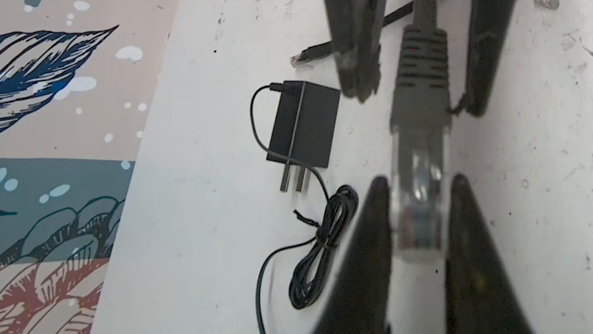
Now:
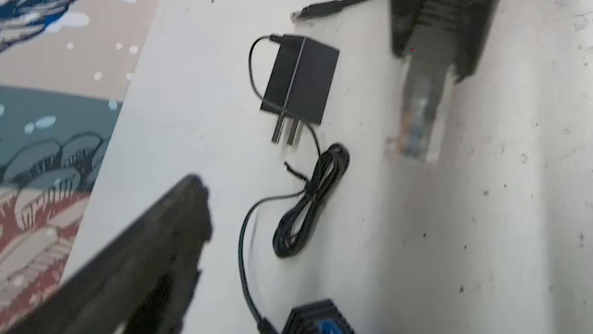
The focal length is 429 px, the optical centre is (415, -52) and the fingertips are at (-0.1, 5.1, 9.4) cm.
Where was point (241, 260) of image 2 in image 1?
[260, 312]
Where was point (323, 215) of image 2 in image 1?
[336, 260]
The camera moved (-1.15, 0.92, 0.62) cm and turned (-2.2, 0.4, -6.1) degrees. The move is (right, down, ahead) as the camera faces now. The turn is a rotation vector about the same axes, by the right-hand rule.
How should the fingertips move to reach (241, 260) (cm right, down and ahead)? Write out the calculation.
Same point in image 1: (260, 312)
Lens distortion: small, but non-square pixels can throw off triangulation
Estimated depth ≈ 26.0 cm
Right of the camera ≈ -10.6 cm
Down from the camera ≈ 17.7 cm
From the fingertips = (right, down, depth) - fingertips = (-10.6, 17.7, 26.0) - (-0.1, 5.1, 9.4) = (-10.5, 12.6, 16.6) cm
If I closed now, would that point be between the fingertips? no
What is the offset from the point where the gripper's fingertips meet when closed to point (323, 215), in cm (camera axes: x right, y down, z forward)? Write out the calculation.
Same point in image 1: (336, 260)
Lens distortion: small, but non-square pixels can throw off triangulation
Estimated depth ≈ 25.9 cm
Right of the camera ≈ -5.6 cm
Down from the camera ≈ 15.1 cm
From the fingertips = (right, down, depth) - fingertips = (-5.6, 15.1, 25.9) - (-0.1, 5.1, 9.4) = (-5.5, 10.0, 16.5) cm
If I closed now, would that point be between the fingertips? no
